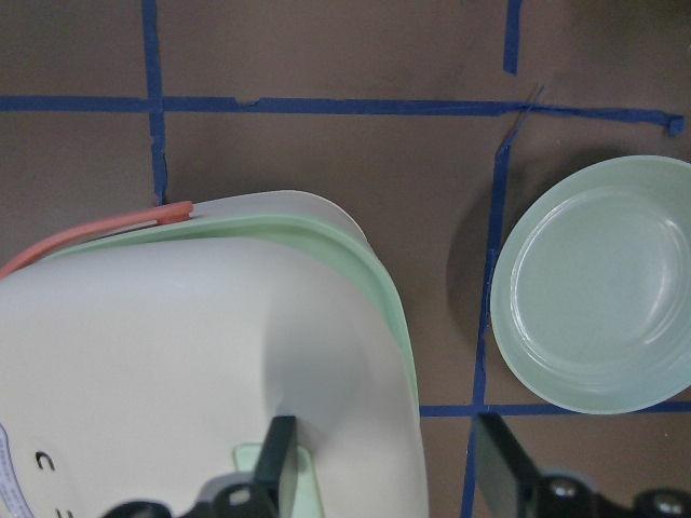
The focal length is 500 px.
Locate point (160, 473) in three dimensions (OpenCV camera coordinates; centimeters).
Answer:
(-6.5, 7.4, 17.0)

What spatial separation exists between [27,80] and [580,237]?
1.317 ft

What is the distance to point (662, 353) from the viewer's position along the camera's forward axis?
0.393m

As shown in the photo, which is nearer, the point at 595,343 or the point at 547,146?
the point at 547,146

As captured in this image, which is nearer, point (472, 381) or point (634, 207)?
point (634, 207)

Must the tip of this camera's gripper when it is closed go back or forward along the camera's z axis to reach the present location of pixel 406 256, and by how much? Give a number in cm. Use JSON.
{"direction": "forward", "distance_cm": 21.5}

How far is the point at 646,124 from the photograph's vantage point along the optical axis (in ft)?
1.178

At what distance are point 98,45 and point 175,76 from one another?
5.2 cm

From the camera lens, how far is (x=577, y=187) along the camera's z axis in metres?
0.349

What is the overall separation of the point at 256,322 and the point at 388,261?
0.777 ft

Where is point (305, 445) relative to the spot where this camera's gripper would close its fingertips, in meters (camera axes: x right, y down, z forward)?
(-0.025, -0.004, -0.012)

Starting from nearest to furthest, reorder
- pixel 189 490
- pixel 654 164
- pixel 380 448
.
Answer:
pixel 380 448
pixel 189 490
pixel 654 164

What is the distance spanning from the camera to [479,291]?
384 millimetres

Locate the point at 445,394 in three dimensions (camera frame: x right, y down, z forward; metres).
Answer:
(0.076, 0.113, 0.405)

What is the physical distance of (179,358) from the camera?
152 millimetres

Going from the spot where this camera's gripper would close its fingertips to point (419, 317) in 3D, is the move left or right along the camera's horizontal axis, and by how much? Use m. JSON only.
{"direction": "right", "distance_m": 0.042}

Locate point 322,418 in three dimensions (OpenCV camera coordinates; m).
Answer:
(-0.009, 0.048, 0.146)

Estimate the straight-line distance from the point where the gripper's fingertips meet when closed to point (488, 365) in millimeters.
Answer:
261

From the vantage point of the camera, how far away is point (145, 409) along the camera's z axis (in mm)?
161

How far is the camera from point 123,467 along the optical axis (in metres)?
0.171

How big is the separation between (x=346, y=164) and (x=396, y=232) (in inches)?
2.45

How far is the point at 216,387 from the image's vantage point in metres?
0.153

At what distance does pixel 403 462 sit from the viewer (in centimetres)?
15.1

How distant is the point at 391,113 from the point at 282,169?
86 mm

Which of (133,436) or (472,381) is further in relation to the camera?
(472,381)

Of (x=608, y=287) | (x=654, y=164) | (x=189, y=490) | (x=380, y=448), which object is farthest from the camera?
(x=608, y=287)

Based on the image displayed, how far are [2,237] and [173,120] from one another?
0.507 ft
